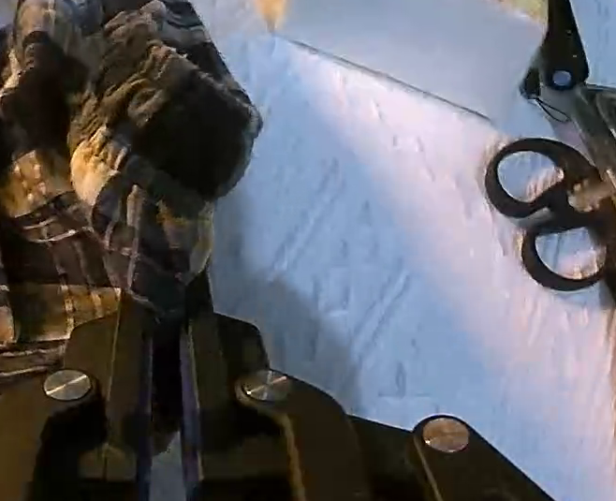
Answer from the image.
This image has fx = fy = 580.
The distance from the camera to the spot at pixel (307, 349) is 5.9 in.
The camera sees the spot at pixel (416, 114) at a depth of 7.7 in.
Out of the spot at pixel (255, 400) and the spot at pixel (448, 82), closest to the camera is the spot at pixel (255, 400).
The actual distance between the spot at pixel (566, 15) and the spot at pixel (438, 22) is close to 3.6 in.
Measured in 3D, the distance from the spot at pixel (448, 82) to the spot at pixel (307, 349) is 4.1 in.
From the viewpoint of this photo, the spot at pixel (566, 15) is 8.6 in away.
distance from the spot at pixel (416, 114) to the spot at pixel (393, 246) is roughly 2.1 in
